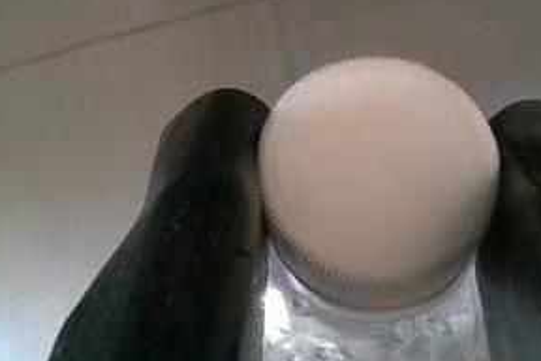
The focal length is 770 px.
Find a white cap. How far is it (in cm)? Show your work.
Pixel: (378, 153)
Edges: (379, 59), (379, 309)
Span in pixels = 309 − 59 = 250 px
True span ≈ 3.0 cm
Depth = focal length × true span / span in pixels = 770 × 3.0 / 250 = 9.2 cm
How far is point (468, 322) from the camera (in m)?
0.104
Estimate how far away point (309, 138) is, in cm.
8.8
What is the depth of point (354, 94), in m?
0.091
